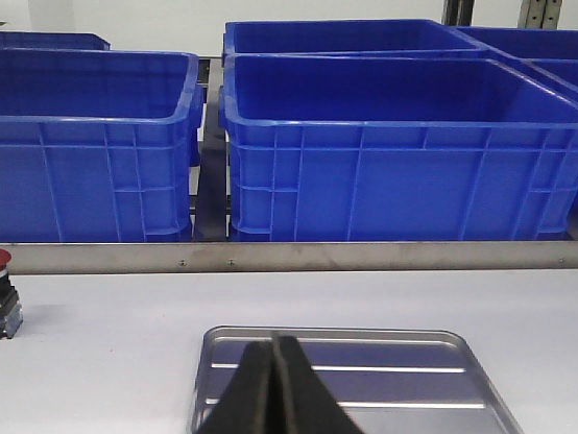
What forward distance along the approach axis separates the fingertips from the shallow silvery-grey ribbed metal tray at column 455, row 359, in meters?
Roughly 0.291 meters.
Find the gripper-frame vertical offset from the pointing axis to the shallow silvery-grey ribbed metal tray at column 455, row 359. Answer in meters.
0.188 meters down.
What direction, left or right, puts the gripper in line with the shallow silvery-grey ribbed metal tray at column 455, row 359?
Right.
